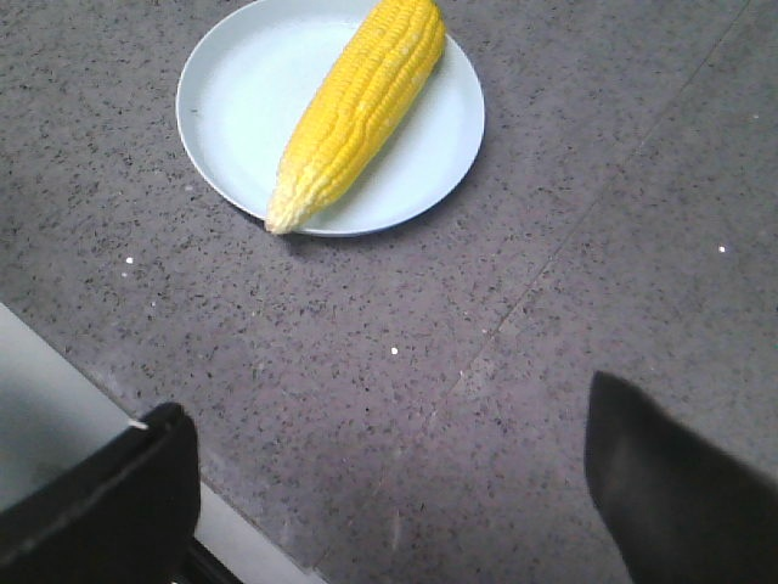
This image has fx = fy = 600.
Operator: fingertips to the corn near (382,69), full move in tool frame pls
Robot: left by 0.007m; up by 0.062m; forward by 0.268m
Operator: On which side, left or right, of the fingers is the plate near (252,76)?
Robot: left
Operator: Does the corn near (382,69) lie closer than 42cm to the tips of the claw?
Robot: yep
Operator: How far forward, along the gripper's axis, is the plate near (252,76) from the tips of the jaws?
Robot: 0.312m
